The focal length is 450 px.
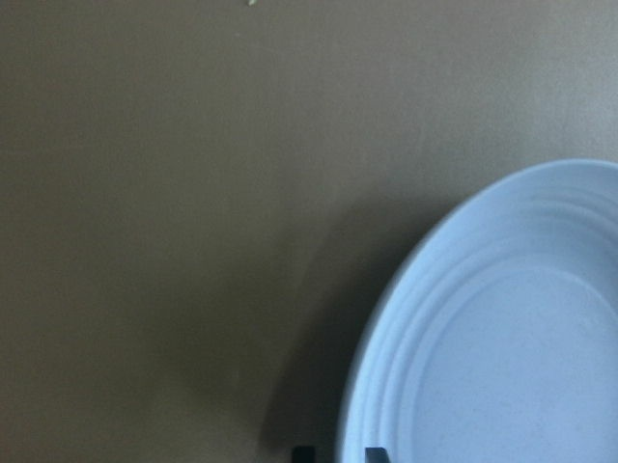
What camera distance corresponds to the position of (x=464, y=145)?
195 millimetres

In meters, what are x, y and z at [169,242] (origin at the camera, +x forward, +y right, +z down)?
(0.151, -0.047, 0.003)

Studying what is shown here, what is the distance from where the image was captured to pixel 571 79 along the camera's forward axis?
218 millimetres

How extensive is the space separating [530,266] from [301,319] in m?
0.107

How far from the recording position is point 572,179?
0.186 meters

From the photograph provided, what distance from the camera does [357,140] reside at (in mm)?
177

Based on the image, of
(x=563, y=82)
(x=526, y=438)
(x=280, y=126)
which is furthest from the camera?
(x=563, y=82)

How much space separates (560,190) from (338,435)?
0.439ft

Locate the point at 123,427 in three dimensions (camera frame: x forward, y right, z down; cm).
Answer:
(14.4, -6.0, 6.2)

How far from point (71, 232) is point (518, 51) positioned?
0.201 m

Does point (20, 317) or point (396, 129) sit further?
point (396, 129)

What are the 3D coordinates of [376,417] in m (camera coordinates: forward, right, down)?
(0.167, 0.025, 0.068)

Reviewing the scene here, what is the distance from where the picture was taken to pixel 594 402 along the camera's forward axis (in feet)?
0.688

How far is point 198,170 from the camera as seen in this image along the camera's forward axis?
15.5 cm

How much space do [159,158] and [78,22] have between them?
49 millimetres

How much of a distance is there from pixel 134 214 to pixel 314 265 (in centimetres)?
6.5

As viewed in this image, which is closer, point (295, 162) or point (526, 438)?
point (295, 162)

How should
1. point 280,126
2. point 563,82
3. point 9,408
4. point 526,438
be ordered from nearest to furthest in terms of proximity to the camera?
1. point 9,408
2. point 280,126
3. point 526,438
4. point 563,82

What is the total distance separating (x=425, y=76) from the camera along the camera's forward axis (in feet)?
0.618

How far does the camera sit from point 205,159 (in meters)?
0.156

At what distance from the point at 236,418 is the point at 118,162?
0.314 ft

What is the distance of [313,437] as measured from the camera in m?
0.166

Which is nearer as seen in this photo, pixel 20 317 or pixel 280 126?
pixel 20 317
